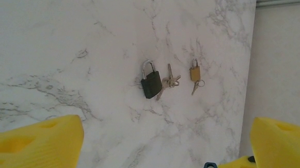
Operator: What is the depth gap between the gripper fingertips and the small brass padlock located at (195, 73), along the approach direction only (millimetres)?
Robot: About 261 mm
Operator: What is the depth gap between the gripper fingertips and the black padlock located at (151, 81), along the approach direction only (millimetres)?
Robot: About 160 mm
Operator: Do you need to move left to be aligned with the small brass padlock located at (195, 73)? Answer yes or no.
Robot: No
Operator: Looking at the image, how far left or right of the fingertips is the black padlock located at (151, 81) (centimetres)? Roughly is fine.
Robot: 2 cm left
